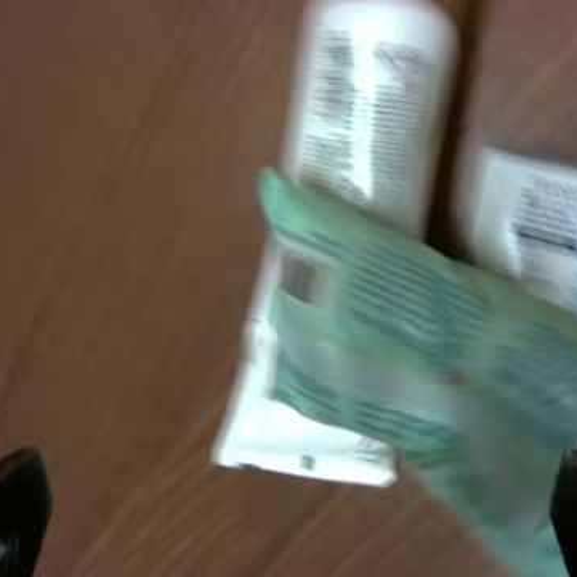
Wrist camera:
Q: How far away from the fingertips is the white tube at (375, 64)? Use cm. Reply in plain English.
A: That's about 12.7cm.
